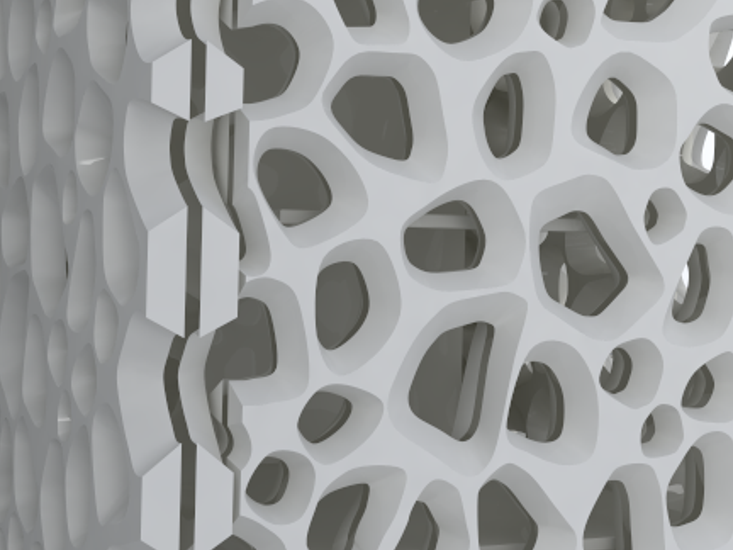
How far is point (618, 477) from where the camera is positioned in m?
2.20

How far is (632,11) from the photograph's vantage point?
2917mm

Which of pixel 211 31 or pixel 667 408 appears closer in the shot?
pixel 211 31

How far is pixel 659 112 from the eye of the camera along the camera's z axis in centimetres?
218

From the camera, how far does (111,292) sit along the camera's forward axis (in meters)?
1.96

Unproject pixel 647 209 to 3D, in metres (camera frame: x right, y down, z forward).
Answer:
(0.41, -0.10, 2.24)

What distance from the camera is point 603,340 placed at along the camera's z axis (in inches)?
83.7

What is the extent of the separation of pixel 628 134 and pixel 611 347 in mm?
347

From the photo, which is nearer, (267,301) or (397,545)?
(267,301)

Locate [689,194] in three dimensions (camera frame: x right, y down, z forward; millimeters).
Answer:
(461, -116, 2183)

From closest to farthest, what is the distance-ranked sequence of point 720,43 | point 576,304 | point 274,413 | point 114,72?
1. point 274,413
2. point 114,72
3. point 720,43
4. point 576,304

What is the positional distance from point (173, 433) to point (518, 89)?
0.73 meters

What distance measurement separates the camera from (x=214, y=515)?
73.9 inches

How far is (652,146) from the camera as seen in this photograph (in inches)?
86.0

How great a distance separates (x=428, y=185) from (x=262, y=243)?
24 cm

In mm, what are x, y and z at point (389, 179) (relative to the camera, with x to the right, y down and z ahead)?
(29, -125, 1967)

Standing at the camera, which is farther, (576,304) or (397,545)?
(576,304)

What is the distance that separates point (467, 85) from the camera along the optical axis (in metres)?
2.01

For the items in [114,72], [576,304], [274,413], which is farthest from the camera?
[576,304]

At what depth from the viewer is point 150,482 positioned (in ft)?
6.03

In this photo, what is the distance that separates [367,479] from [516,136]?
1.80ft

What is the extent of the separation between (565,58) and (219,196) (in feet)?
1.72

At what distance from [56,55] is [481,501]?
3.40 ft
